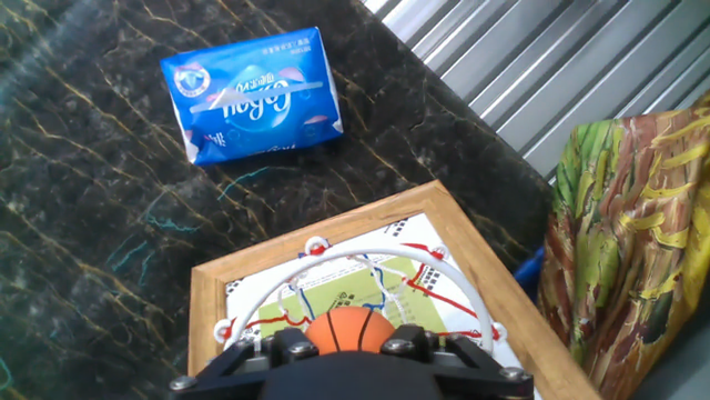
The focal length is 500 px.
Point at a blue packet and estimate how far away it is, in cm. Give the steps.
Position in the image: (252, 88)
Endpoints: (176, 113), (332, 82)
Apparent size = sqrt((332 - 176)**2 + (113 - 82)**2) = 159 px
True size ~ 13.8 cm
Distance = focal length * true size / apparent size = 500 * 13.8 / 159 = 43.4 cm
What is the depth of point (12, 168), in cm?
46.5
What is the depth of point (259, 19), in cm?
47.4
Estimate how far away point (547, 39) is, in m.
0.509
